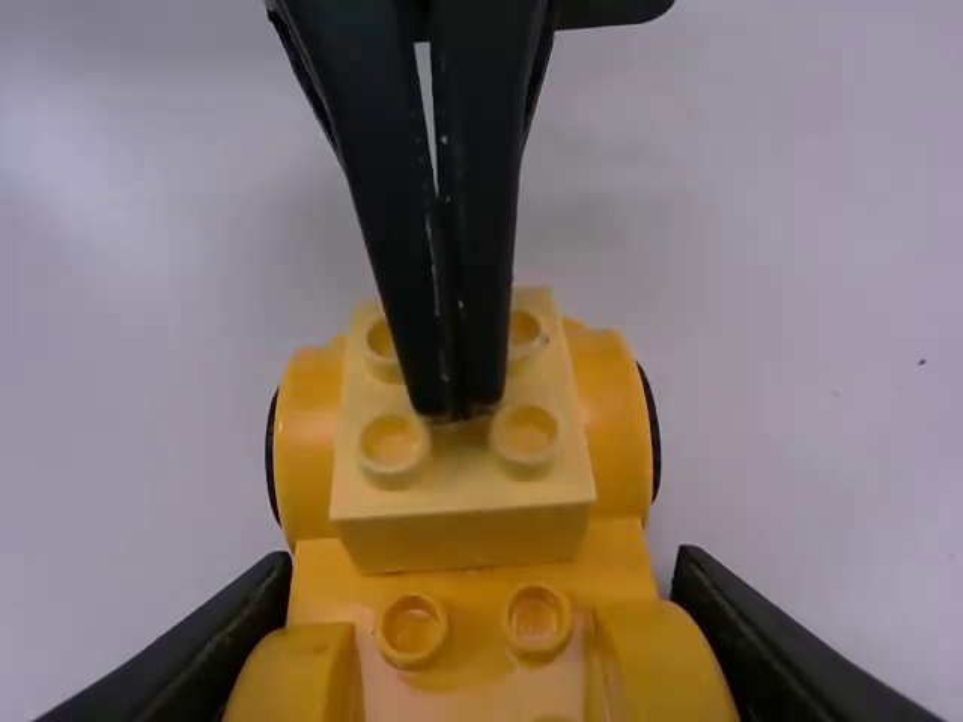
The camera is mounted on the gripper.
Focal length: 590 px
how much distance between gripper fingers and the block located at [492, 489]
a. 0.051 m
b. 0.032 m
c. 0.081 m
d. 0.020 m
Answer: b. 0.032 m
